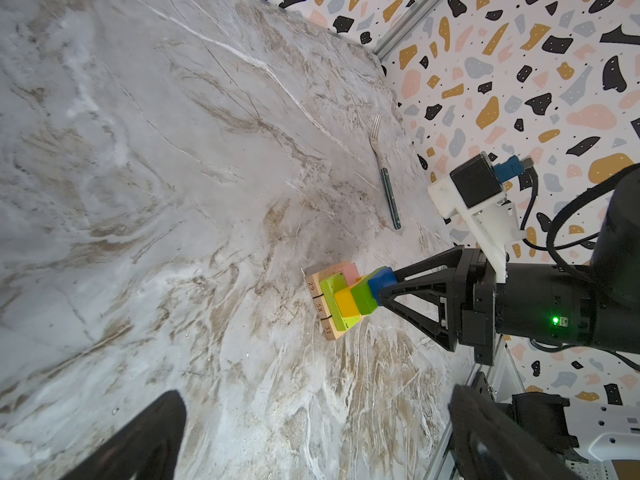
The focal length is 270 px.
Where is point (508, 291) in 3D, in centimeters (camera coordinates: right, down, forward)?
(14.7, 3.8, 20.9)

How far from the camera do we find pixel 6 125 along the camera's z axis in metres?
0.20

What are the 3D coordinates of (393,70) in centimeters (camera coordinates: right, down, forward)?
(19.7, -42.2, 74.3)

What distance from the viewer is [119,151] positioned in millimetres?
238

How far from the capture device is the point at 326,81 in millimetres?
503

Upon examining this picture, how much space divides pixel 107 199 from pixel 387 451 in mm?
397

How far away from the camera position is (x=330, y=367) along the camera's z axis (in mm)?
314

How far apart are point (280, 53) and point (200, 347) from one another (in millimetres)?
418

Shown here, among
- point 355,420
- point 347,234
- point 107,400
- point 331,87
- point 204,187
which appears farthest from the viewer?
point 331,87

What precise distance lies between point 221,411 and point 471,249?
261mm

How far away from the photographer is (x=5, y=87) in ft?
0.66

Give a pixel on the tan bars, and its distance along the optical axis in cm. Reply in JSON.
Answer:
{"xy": [320, 307], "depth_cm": 32.3}

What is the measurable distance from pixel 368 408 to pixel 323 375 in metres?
0.08

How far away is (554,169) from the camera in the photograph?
23.29 inches

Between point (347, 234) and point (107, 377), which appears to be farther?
point (347, 234)

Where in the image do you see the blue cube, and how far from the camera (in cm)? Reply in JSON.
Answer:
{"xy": [382, 281], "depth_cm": 28.3}

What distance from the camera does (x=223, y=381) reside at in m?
0.23

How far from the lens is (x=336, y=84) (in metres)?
0.52

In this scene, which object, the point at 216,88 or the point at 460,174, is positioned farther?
the point at 216,88
